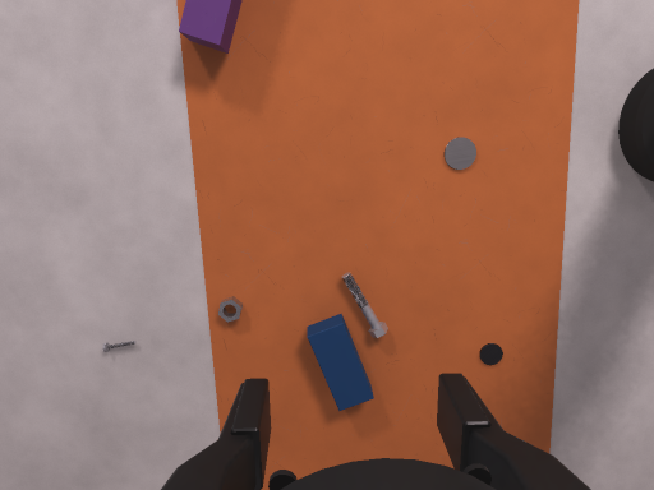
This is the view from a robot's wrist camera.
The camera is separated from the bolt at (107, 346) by 367mm.
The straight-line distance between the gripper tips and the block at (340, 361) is 212mm.
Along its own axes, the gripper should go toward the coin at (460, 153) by 93mm to the right and 61mm up.
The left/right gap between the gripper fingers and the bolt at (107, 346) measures 173mm to the left.
